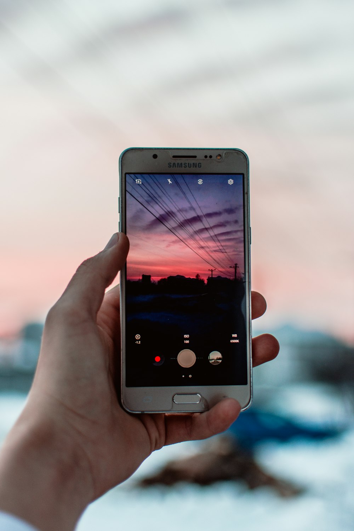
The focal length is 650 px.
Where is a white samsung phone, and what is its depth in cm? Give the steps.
Pixel: (185, 279)
Endpoints: (185, 149), (185, 411)
Size in pixels = 411 - 149 = 262 px
True size ≈ 14.5 cm
Depth = focal length * true size / size in pixels = 650 * 14.5 / 262 = 36.0 cm
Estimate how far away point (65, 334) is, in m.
0.326
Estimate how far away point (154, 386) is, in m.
0.352
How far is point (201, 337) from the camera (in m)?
0.359
